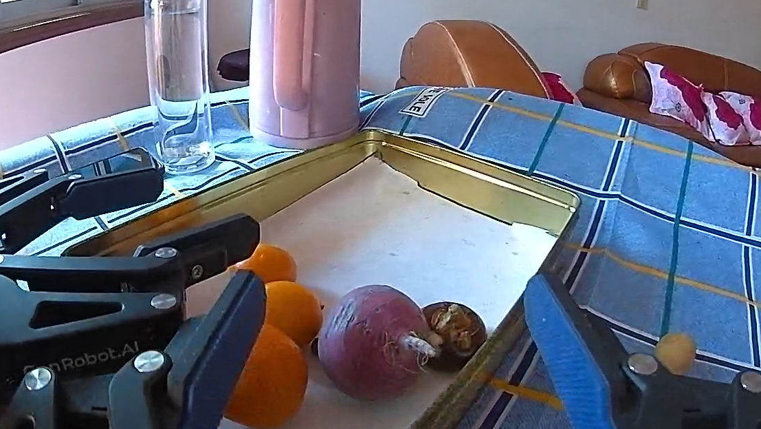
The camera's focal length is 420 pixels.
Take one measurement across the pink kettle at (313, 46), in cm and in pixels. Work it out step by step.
Real span ≈ 12.4 cm
Edges: (250, 45), (359, 47)
Span in pixels = √((359 − 250)² + (47 − 45)²) = 109 px
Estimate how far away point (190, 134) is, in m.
0.387
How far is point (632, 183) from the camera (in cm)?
35.6
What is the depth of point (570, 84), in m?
2.577
